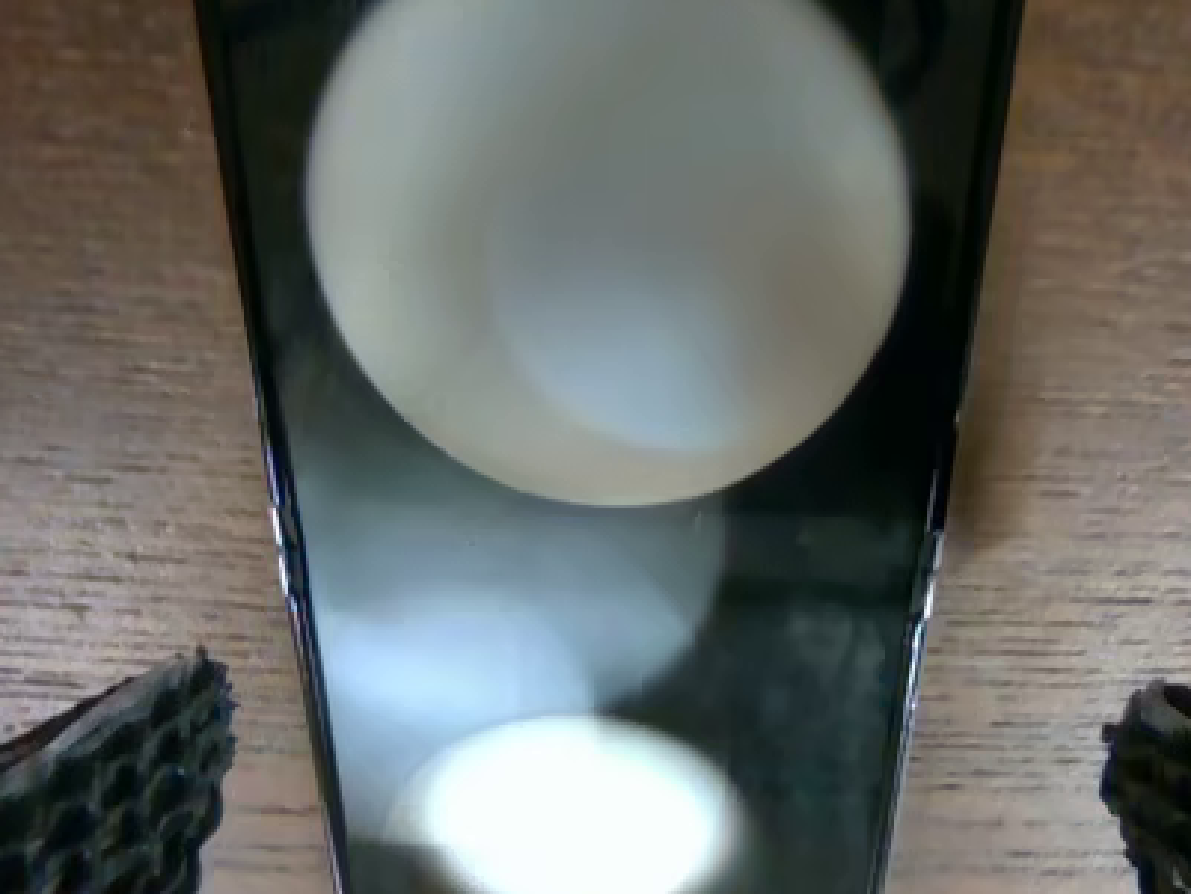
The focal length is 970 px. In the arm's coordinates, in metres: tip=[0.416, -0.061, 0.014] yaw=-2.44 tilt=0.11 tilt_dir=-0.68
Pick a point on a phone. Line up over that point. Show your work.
Phone: at (678, 637)
Going straight down, the gripper lands at: (686, 623)
Gap right in the picture ≈ -0.001 m
Gap up in the picture ≈ -0.002 m
Picture right, in the arm's axes = (cos(yaw), sin(yaw)) = (cos(-2.44), sin(-2.44)) = (-0.764, -0.645)
Picture up, in the arm's axes = (-sin(yaw), cos(yaw)) = (0.645, -0.764)
Move = gap right × picture right + gap up × picture up = -0.001 × (-0.764, -0.645) + (-0.002) × (0.645, -0.764) = (-0.001, 0.002) m
New position = tip + move = (0.416, -0.061) + (-0.001, 0.002) = (0.415, -0.059) m
Distance to move = √((-0.001)² + 0.002²) = 0.002 m
Lined up already (within 0.02 m)? 0.002 < 0.02, so yes
